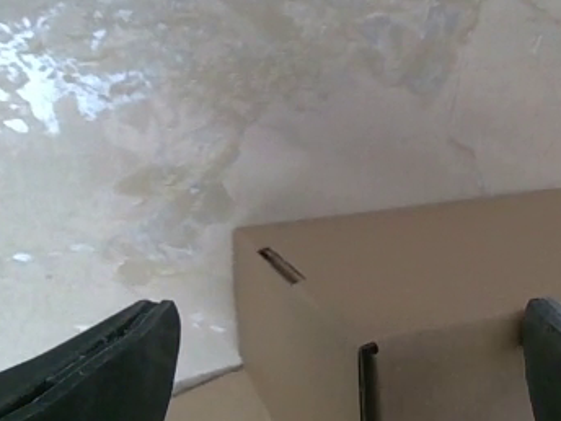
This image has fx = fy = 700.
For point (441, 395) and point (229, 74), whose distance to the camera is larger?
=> point (229, 74)
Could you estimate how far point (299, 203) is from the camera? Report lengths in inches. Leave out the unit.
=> 12.6
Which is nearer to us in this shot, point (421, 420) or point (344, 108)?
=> point (421, 420)
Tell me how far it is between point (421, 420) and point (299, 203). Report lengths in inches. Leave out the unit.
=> 7.3
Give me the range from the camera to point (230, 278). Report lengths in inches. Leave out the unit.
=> 12.5
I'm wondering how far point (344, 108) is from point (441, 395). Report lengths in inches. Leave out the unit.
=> 7.7
